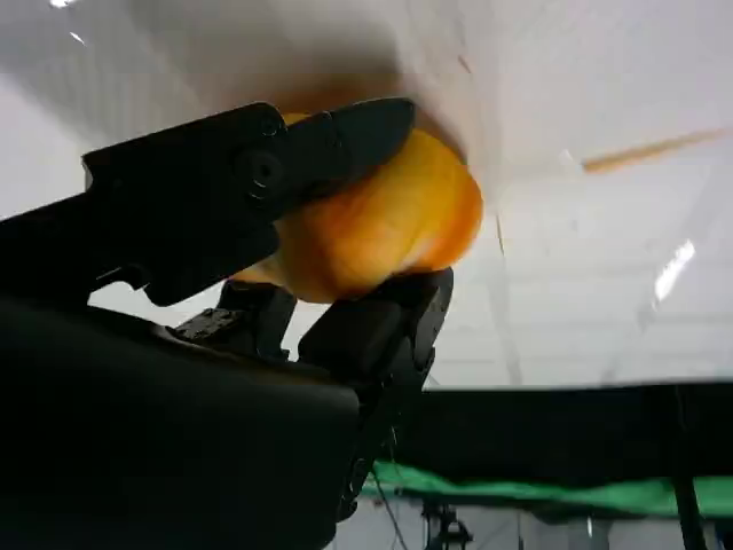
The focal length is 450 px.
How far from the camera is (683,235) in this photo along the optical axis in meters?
0.194

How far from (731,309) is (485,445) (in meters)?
0.412

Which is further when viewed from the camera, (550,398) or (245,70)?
(550,398)

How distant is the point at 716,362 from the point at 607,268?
21.9cm

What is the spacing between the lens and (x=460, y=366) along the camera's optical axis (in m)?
0.408

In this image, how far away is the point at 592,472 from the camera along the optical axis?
0.608 metres

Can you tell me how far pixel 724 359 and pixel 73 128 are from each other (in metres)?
0.447

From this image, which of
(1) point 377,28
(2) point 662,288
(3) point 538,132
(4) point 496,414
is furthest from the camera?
(4) point 496,414

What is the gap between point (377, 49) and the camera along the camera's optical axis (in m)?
0.123

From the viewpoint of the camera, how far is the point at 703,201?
0.171 m

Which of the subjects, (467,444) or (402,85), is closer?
(402,85)

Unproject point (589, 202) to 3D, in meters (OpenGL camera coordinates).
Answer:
(0.089, 0.031, -0.178)

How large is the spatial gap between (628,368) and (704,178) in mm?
269

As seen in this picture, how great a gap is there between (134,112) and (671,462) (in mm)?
727

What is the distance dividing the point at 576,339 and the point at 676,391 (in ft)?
1.440

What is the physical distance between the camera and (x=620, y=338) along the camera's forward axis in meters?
0.318

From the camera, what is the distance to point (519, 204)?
183 mm

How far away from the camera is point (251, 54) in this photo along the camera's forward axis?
0.129 metres

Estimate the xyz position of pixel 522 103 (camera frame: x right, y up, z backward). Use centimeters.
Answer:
(4.7, 5.4, -13.6)

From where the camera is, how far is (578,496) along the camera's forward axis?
0.623 m

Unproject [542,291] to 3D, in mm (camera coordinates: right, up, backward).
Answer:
(100, -7, -256)

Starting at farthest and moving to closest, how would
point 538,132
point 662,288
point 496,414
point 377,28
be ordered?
point 496,414 → point 662,288 → point 538,132 → point 377,28

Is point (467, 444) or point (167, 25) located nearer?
point (167, 25)
